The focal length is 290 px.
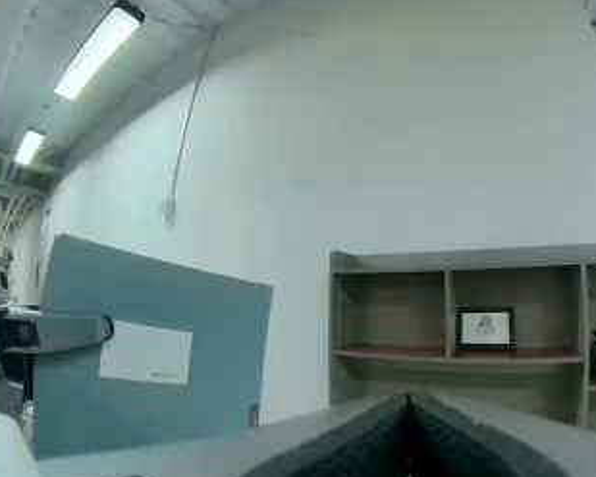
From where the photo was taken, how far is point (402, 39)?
3.103 feet

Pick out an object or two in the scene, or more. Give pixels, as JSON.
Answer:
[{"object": "shelf", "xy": [506, 261]}, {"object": "box", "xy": [149, 342]}]

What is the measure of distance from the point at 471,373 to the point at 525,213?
1.503ft

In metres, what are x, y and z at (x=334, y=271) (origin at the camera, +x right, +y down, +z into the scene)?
(0.092, 0.085, 0.759)

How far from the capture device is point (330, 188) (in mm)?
989

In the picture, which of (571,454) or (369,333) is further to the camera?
(369,333)

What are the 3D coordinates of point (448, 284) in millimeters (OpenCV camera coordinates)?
(325, 104, 574)

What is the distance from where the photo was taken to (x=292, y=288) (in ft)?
3.320

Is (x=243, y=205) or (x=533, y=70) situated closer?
(x=533, y=70)

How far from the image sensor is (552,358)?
1.331 ft

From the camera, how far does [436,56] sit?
33.29 inches

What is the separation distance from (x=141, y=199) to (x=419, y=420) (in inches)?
79.32

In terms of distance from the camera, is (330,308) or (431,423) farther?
(330,308)

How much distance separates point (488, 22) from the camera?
2.465ft

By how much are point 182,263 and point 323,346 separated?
83.7 centimetres

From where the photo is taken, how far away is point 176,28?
1811 millimetres

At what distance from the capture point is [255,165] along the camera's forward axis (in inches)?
48.74

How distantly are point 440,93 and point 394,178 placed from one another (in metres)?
0.331
